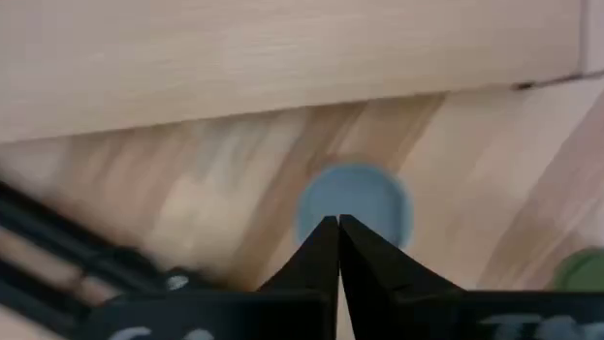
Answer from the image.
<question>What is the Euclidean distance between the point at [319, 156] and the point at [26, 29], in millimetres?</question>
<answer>176</answer>
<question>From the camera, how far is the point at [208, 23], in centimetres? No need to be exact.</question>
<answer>16</answer>
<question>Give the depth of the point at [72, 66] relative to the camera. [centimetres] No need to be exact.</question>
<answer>17</answer>
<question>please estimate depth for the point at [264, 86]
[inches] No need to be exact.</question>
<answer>7</answer>
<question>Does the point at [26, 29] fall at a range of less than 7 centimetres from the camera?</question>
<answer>no</answer>
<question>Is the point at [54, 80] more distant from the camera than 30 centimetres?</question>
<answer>no</answer>
